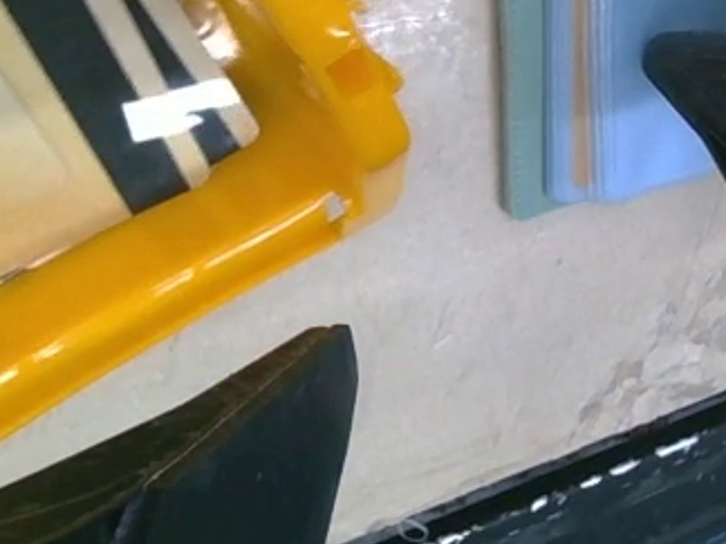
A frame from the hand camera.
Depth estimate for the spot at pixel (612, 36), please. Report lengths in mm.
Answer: 245 mm, roughly.
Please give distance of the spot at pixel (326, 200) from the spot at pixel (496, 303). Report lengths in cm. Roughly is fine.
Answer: Straight line: 10 cm.
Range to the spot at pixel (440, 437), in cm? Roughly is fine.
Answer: Approximately 31 cm.
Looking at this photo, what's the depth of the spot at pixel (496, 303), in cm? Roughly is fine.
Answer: Roughly 29 cm from the viewpoint.
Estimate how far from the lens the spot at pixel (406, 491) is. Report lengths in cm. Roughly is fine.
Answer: Around 32 cm.
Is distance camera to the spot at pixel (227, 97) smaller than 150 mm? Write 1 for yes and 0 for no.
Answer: 0
